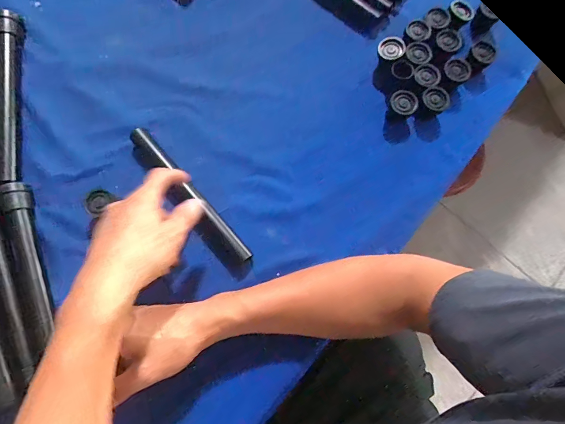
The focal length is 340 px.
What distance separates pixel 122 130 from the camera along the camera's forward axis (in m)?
0.439

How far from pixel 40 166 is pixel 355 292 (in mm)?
415

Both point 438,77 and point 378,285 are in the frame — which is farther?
point 438,77

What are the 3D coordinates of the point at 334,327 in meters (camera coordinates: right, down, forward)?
(0.056, 0.123, 0.365)

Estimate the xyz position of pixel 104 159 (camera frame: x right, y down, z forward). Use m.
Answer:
(-0.228, -0.067, 0.437)

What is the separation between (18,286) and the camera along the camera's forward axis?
1.285ft

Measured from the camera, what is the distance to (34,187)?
0.428m

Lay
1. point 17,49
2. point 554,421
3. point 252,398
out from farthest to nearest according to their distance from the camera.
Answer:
point 17,49, point 252,398, point 554,421

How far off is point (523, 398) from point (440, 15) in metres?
0.440

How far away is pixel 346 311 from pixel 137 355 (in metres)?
0.206

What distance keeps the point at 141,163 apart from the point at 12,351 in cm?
24.5

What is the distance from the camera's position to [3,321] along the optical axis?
36.5 centimetres

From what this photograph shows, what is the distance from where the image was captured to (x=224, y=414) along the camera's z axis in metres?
0.416

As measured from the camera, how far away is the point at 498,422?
0.753 feet

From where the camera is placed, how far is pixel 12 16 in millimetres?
465

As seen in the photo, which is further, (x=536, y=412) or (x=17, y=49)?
(x=17, y=49)

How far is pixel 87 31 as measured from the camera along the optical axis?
48.7 cm

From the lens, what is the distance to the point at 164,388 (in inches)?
16.03

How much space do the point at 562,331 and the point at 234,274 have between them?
1.004 feet

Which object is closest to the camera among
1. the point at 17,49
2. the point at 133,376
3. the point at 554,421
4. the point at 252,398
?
the point at 554,421

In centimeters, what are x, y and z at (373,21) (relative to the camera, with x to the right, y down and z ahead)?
(12.7, -26.6, 47.7)

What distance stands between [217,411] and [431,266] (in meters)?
0.306

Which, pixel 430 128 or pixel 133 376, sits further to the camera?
pixel 430 128
